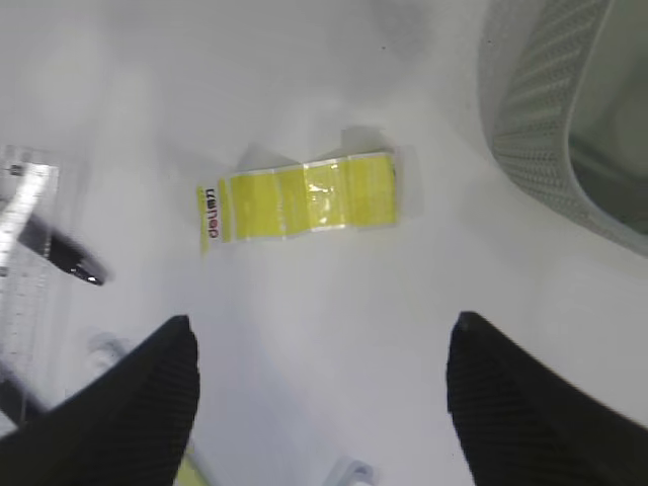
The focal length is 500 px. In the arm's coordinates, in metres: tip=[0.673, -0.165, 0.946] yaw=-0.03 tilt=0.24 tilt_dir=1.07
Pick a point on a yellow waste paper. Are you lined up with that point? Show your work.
Yellow waste paper: at (345, 191)
Spot straight below the gripper: (286, 215)
Gap right in the image ≈ 0.032 m
Gap up in the image ≈ 0.013 m
Image right, in the arm's axes = (cos(yaw), sin(yaw)) = (cos(-0.03), sin(-0.03)) = (1.000, -0.030)
Image up, in the arm's axes = (-sin(yaw), cos(yaw)) = (0.030, 1.000)
Move = gap right × image right + gap up × image up = 0.032 × (1.000, -0.030) + 0.013 × (0.030, 1.000) = (0.032, 0.012) m
Target = tip + move = (0.673, -0.165) + (0.032, 0.012) = (0.705, -0.153) m
Length of the move = √(0.032² + 0.012²) = 0.034 m
Lined up (within 0.02 m)? 0.034 ≥ 0.02, so no
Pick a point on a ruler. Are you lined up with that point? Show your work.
Ruler: at (27, 181)
Spot straight below the gripper: (286, 215)
Gap right in the image ≈ -0.130 m
Gap up in the image ≈ 0.019 m
Image right, in the arm's axes = (cos(yaw), sin(yaw)) = (cos(-0.03), sin(-0.03)) = (1.000, -0.030)
Image up, in the arm's axes = (-sin(yaw), cos(yaw)) = (0.030, 1.000)
Move = gap right × image right + gap up × image up = -0.130 × (1.000, -0.030) + 0.019 × (0.030, 1.000) = (-0.129, 0.023) m
Target = tip + move = (0.673, -0.165) + (-0.129, 0.023) = (0.544, -0.142) m
Length of the move = √((-0.129)² + 0.023²) = 0.131 m
Lined up (within 0.02 m)? 0.131 ≥ 0.02, so no
